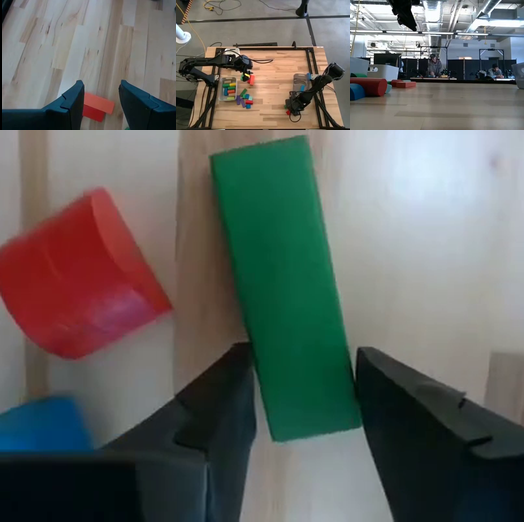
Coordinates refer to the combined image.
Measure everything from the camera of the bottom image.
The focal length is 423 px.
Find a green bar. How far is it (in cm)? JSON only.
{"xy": [279, 282], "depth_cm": 10.2}
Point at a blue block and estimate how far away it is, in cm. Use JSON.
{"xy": [27, 425], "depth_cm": 10.9}
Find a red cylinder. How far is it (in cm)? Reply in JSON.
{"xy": [79, 272], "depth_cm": 10.0}
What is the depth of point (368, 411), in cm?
9.4
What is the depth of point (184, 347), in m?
0.121
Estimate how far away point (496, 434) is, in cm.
6.1
